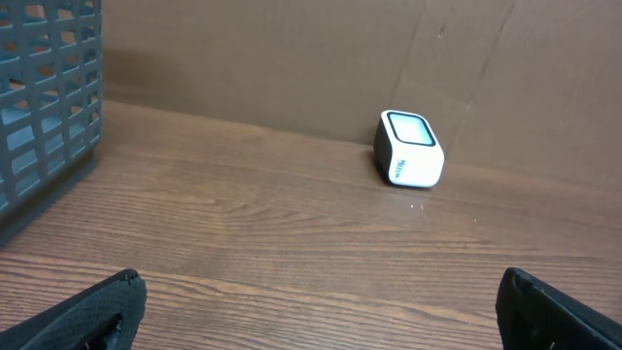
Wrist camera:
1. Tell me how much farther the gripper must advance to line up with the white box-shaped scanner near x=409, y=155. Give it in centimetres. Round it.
Roughly 37 cm ahead of the tips.
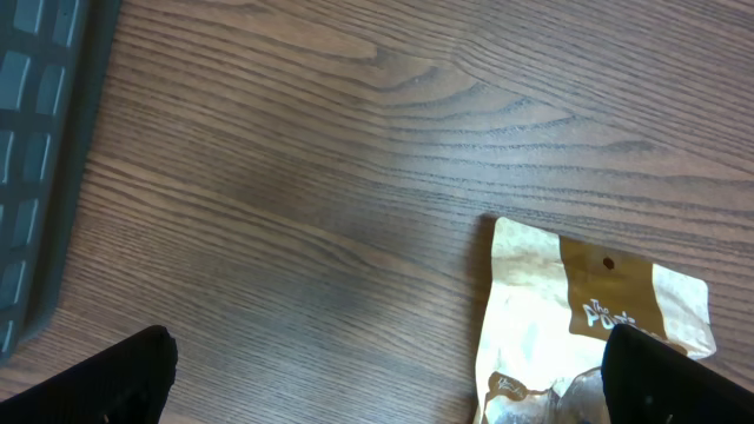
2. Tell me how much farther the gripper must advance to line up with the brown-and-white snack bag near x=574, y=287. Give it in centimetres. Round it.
Roughly 12 cm ahead of the tips.
